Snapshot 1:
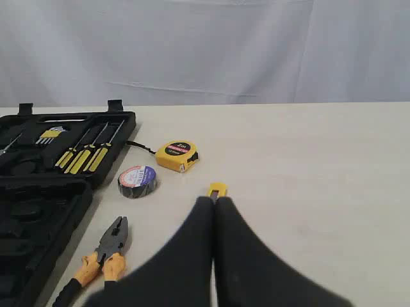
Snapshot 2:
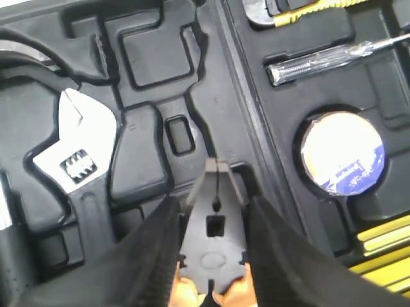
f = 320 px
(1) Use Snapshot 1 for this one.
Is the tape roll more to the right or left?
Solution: left
